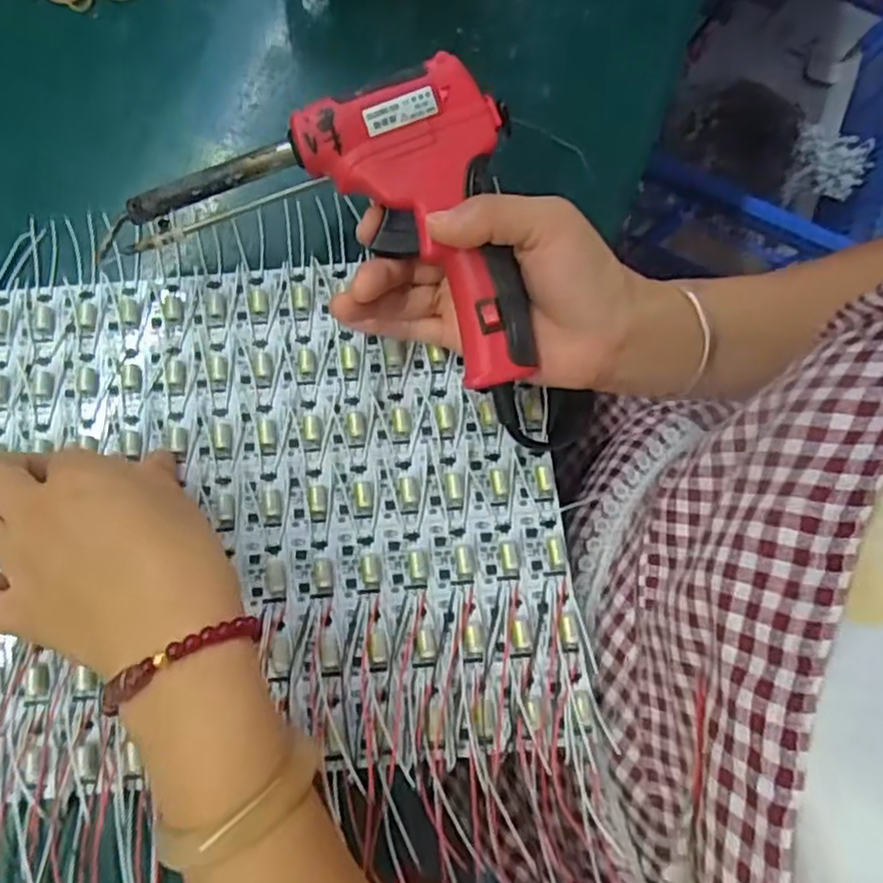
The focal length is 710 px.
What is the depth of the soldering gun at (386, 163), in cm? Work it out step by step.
Edge pixels: (126, 200), (566, 441)
Actual span ~ 23.8 cm
Apparent span = sqrt((566 - 126)**2 + (441 - 200)**2) = 502 px
Depth = focal length * actual span / apparent span = 710 * 23.8 / 502 = 33.7 cm
